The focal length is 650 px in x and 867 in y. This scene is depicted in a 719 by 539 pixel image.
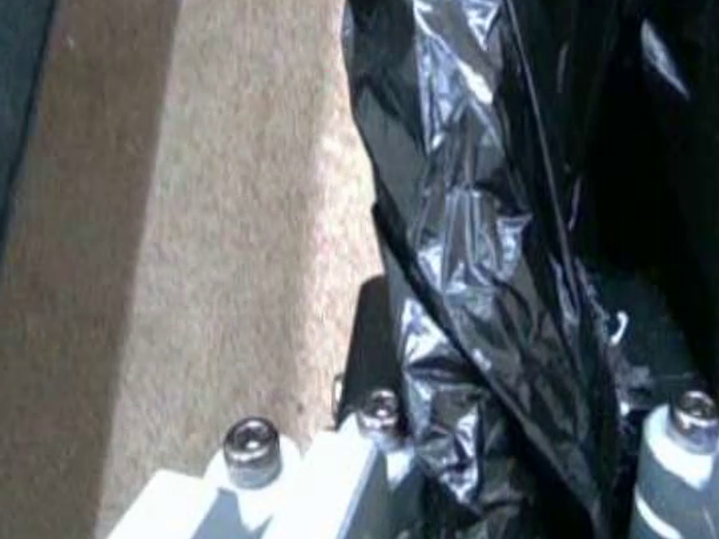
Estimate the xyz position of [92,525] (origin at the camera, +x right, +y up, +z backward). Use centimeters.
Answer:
(-17.0, -12.3, -44.1)

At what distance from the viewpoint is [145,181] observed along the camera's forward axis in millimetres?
485

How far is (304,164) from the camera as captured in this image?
43.4 centimetres

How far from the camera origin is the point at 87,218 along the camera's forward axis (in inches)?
19.73

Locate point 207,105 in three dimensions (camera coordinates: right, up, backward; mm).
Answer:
(-107, 87, -478)

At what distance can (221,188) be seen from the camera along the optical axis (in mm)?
457

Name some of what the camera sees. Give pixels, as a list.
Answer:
- black liner [470, 128]

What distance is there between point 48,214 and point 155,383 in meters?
0.15

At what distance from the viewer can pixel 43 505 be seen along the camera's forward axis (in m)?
0.46

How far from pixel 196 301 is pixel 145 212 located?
0.07 metres

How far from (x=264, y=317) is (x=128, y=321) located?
0.11 metres

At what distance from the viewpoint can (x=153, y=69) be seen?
506 millimetres

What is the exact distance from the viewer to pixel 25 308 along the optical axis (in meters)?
0.51

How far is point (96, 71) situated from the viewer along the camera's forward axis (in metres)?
0.53

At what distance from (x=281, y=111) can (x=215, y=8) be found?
0.10m
